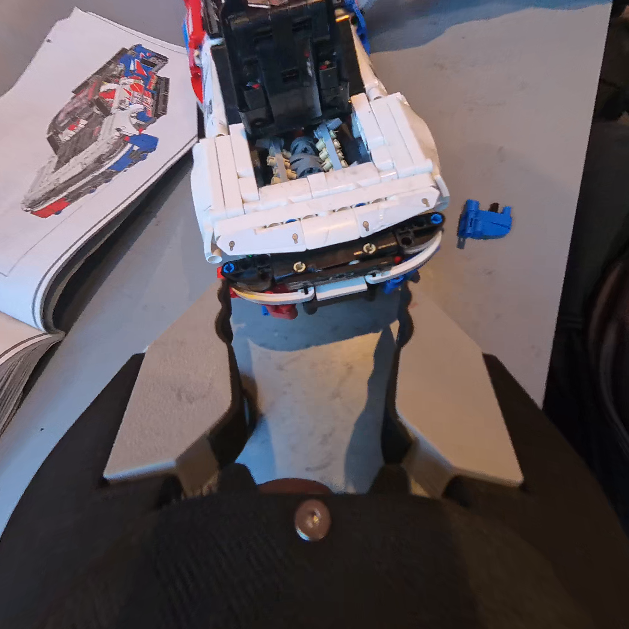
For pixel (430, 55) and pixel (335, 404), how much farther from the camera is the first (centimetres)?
7 cm
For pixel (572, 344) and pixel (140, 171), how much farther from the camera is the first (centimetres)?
6 cm
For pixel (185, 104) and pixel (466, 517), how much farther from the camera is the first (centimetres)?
19 cm
